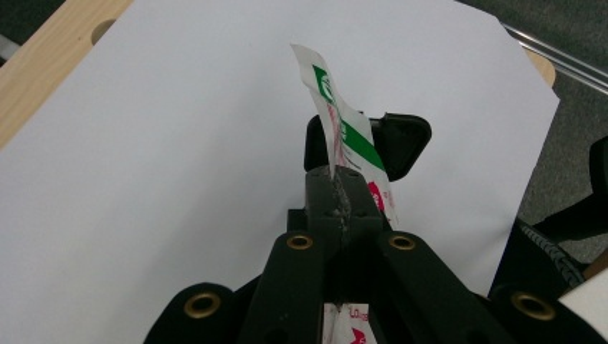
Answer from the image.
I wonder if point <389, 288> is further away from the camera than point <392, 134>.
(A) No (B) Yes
(A)
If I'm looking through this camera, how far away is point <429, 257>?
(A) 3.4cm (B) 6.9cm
(B)
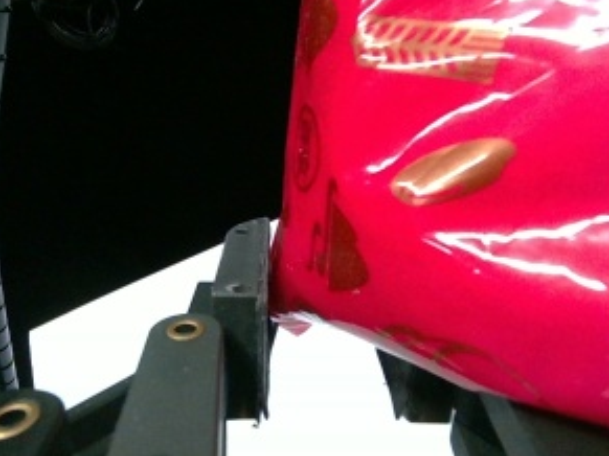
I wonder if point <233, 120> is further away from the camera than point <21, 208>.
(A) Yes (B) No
(A)
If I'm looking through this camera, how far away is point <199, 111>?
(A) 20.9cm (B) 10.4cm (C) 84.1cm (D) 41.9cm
(C)
